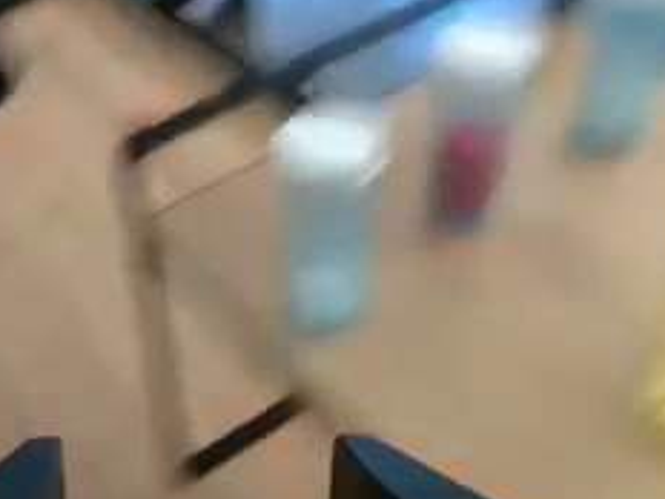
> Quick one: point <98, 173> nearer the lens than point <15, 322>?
No
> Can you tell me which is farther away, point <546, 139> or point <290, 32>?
Point <290, 32>
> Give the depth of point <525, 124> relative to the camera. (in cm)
About 35.4 centimetres
